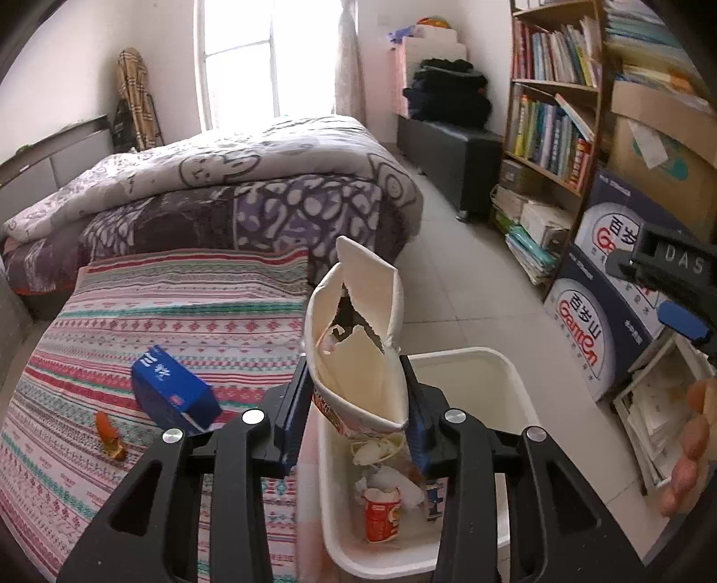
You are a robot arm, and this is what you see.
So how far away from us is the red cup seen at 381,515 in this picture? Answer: approx. 30.8 cm
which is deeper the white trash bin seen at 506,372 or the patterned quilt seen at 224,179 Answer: the patterned quilt
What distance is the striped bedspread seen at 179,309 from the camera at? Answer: approx. 34.1 cm
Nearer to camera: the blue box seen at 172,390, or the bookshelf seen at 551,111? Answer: the blue box
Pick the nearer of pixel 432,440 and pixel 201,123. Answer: pixel 432,440
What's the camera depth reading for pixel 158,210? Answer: approx. 46.7 cm
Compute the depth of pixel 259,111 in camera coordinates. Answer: approx. 201.3 cm
